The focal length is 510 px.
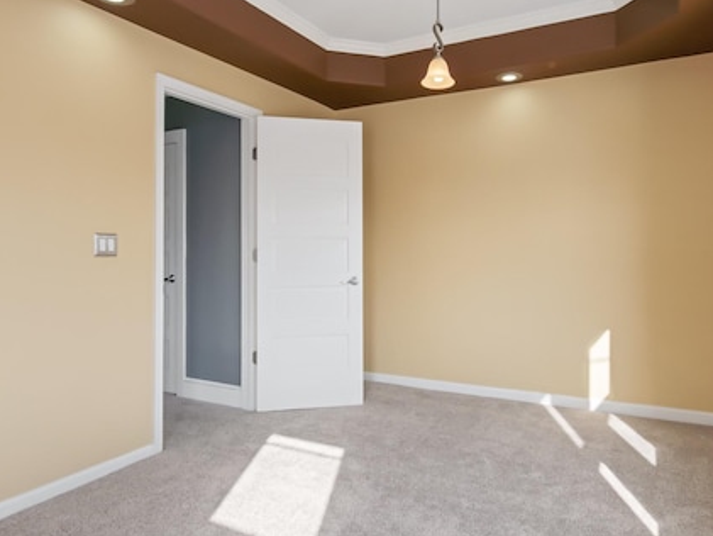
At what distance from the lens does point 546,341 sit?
3.82 metres

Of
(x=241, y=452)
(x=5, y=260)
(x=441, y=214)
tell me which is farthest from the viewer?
(x=441, y=214)

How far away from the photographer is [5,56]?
2.42m

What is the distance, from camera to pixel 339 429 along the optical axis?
338cm

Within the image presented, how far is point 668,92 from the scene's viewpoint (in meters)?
3.36

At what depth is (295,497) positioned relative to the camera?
2.44 metres

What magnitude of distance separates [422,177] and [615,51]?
5.60 ft

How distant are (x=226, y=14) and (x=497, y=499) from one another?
119 inches

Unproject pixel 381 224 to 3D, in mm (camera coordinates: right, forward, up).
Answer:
(242, 4564, 388)

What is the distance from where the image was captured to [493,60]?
3.58 meters

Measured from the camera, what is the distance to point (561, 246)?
3756 mm

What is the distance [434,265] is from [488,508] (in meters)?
2.31

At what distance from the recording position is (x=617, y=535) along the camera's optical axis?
2.03 m

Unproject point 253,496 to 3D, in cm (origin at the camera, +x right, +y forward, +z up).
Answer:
(-48, 247, -109)

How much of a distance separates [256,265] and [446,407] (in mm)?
1790

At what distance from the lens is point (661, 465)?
105 inches

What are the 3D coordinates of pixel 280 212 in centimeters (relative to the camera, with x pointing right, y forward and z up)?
(-56, 386, 41)

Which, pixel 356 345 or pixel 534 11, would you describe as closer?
pixel 534 11

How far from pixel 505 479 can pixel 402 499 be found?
0.59m

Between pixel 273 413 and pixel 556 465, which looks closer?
pixel 556 465

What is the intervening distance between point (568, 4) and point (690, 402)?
278 cm

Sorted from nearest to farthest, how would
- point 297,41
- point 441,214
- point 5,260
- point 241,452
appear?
point 5,260, point 241,452, point 297,41, point 441,214

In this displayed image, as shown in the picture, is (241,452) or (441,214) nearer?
(241,452)
